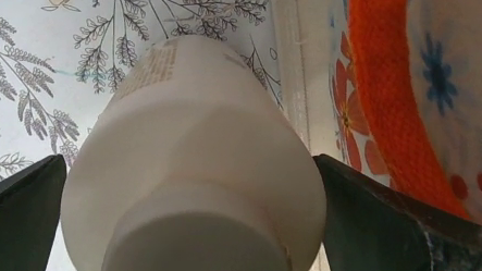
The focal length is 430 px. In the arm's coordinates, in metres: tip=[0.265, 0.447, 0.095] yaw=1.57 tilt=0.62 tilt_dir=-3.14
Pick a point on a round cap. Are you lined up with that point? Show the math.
Round cap: at (192, 204)
Spot straight below the gripper: (187, 162)
Gap right in the image ~ 0.001 m
Gap up in the image ~ 0.018 m (measured in the arm's xy plane; from this camera angle, the point appears below the landing spot)
Image right, in the arm's axes = (cos(yaw), sin(yaw)) = (cos(1.57), sin(1.57)) = (0.001, 1.000)
Image up, in the arm's axes = (-sin(yaw), cos(yaw)) = (-1.000, 0.001)
Move = gap right * image right + gap up * image up = 0.001 * (0.001, 1.000) + 0.018 * (-1.000, 0.001) = (-0.018, 0.001) m
New position = tip + move = (0.265, 0.447) + (-0.018, 0.001) = (0.247, 0.448) m
Length of the move = sqrt((-0.018)**2 + 0.001**2) = 0.018 m
Lined up (within 0.02 m)? 0.018 < 0.02, so yes
